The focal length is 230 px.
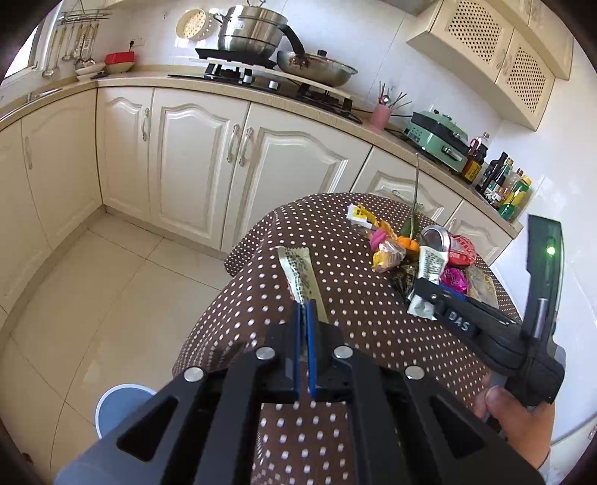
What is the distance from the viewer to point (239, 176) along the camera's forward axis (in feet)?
2.54

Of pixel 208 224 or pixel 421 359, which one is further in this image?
pixel 208 224

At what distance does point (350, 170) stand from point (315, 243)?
536mm

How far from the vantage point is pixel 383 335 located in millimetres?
188

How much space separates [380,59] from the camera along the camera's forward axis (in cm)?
81.4

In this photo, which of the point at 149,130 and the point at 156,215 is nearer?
the point at 149,130

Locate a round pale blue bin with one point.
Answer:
(123,403)

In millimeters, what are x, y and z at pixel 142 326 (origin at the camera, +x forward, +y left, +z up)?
(705, 618, -301)

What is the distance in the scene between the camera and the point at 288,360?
8.1cm

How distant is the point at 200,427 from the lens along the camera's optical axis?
0.05m

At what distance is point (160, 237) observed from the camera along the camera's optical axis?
1043 mm

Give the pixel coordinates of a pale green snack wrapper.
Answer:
(299, 272)

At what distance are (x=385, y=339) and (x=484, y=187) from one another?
1092 millimetres

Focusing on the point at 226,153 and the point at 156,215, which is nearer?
the point at 226,153

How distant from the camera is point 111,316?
26.13 inches

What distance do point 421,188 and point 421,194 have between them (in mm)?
23

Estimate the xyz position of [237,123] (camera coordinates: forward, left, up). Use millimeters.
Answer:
(645, 204, 407)

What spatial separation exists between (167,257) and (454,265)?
1114 millimetres

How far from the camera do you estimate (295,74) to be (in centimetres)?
66.0
